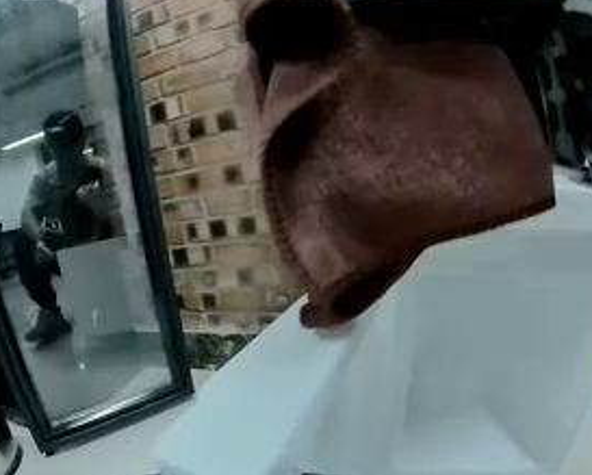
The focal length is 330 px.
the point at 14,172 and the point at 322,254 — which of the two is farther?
the point at 14,172

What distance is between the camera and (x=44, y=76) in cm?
49.3

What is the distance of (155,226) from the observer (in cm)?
62.0

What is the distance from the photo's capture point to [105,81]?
0.57m

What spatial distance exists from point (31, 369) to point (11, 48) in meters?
0.62

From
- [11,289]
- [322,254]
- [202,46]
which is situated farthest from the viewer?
[202,46]

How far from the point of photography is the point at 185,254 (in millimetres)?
803

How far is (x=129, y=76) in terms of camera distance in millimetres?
574

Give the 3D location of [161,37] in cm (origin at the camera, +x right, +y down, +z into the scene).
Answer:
(-29.5, -49.3, 71.4)

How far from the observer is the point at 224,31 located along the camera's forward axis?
690 millimetres

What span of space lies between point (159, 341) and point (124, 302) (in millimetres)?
120

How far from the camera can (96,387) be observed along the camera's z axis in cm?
56.1

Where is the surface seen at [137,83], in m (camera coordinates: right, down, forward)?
(-0.291, -0.314, 0.584)

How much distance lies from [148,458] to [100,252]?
429 millimetres

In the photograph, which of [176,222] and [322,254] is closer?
[322,254]

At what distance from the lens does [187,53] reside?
28.05 inches

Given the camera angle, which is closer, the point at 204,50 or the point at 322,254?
the point at 322,254

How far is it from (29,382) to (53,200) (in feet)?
1.18

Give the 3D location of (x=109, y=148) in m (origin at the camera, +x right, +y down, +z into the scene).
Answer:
(-0.354, -0.190, 0.584)

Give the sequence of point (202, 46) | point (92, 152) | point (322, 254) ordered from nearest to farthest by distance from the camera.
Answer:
point (322, 254), point (92, 152), point (202, 46)

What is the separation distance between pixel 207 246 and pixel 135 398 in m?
0.40

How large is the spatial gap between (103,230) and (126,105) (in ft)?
0.83

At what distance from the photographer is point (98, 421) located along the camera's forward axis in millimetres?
531
